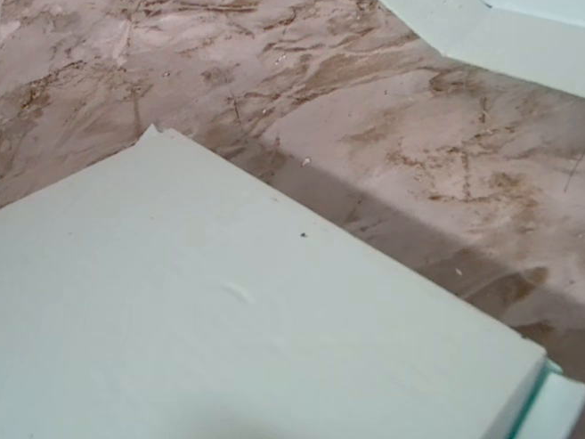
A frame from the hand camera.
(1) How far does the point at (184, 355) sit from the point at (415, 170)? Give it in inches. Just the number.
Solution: 5
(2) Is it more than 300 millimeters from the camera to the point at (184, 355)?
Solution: Nope
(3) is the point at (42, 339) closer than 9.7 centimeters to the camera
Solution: Nope
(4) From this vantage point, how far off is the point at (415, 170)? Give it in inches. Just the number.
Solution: 9
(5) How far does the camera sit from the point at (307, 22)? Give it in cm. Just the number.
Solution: 28
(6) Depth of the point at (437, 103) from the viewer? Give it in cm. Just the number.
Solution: 23
